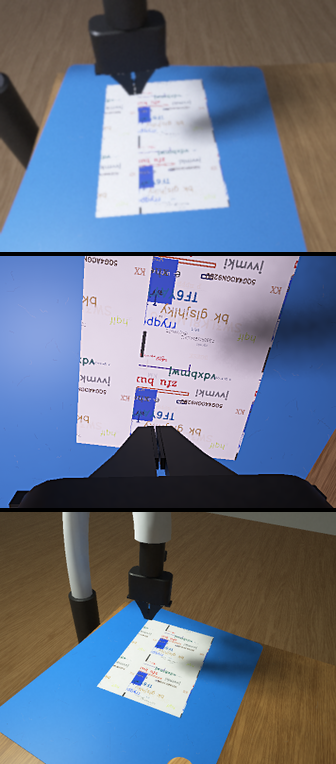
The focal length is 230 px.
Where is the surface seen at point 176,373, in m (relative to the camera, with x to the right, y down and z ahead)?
(0.007, -0.011, 0.264)

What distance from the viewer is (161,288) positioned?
229 mm

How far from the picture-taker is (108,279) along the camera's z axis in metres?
0.219

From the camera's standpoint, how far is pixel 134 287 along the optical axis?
225 millimetres

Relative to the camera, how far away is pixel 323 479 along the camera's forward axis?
347 millimetres

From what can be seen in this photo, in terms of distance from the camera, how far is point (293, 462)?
1.078ft

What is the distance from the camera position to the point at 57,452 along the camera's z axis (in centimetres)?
28.6

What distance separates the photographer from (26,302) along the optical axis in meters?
0.217

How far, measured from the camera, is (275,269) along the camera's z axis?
0.236 metres

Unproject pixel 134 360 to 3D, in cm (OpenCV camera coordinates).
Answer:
(-4.0, -2.5, 25.3)

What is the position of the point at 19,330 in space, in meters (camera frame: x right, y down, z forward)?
(-0.163, -0.057, 0.225)

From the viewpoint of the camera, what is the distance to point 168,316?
0.787 ft
